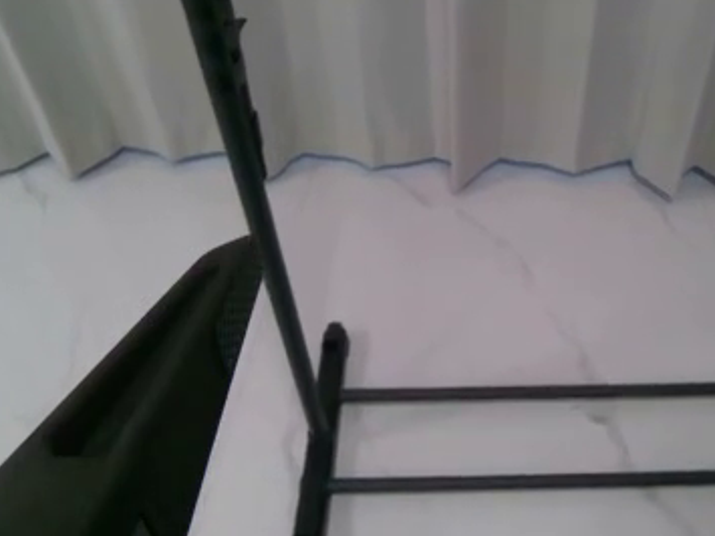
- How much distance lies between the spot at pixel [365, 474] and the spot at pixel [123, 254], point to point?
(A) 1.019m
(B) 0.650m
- B
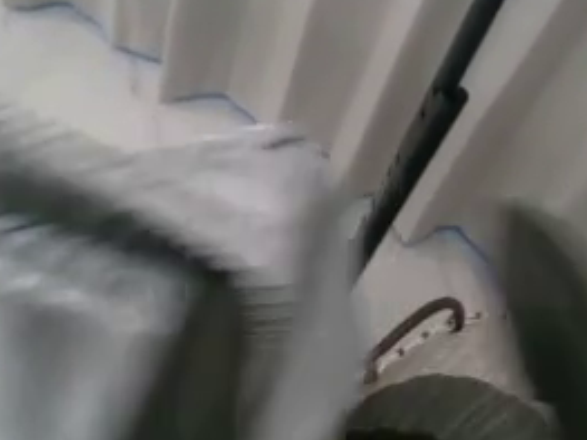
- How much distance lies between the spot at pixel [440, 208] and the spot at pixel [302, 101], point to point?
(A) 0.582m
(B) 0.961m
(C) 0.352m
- C
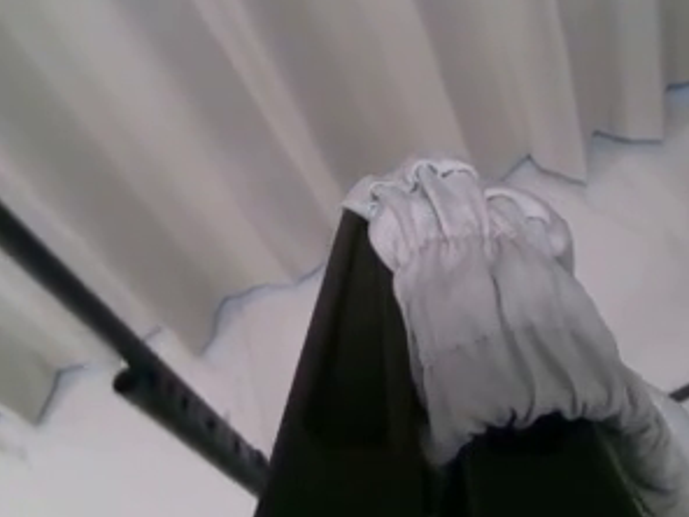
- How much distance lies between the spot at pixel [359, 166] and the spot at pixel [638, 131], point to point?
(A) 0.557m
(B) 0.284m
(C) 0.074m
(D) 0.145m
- A
